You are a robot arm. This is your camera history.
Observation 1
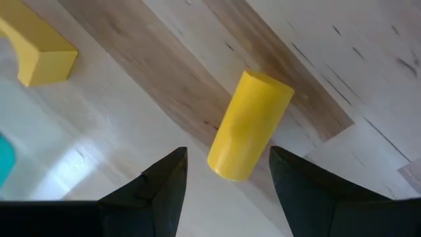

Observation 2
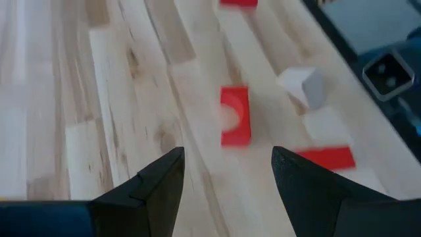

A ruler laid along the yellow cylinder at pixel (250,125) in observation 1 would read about 63 millimetres.
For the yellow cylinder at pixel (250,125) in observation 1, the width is 29 millimetres.
